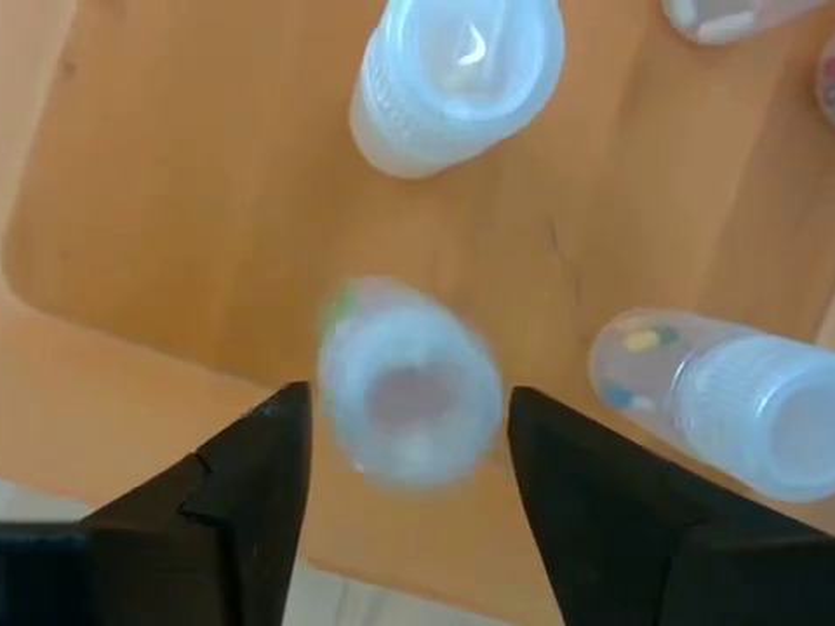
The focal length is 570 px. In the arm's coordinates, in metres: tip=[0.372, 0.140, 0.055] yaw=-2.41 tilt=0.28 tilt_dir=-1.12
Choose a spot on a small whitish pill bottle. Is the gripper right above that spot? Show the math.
Small whitish pill bottle: at (764, 402)
Spot straight below the gripper: (420, 416)
Offset right in the picture ≈ 0.067 m
Offset up in the picture ≈ 0.003 m
Picture right, in the arm's axes = (cos(yaw), sin(yaw)) = (cos(-2.41), sin(-2.41)) = (-0.744, -0.668)
Picture up, in the arm's axes = (-sin(yaw), cos(yaw)) = (0.668, -0.744)
Move = offset right * picture right + offset up * picture up = 0.067 * (-0.744, -0.668) + 0.003 * (0.668, -0.744) = (-0.048, -0.047) m
Goal = tip + move = (0.372, 0.140) + (-0.048, -0.047) = (0.324, 0.093) m
Distance to move = sqrt((-0.048)^2 + (-0.047)^2) = 0.067 m
Lined up (within 0.02 m)? 0.067 >= 0.02, so no
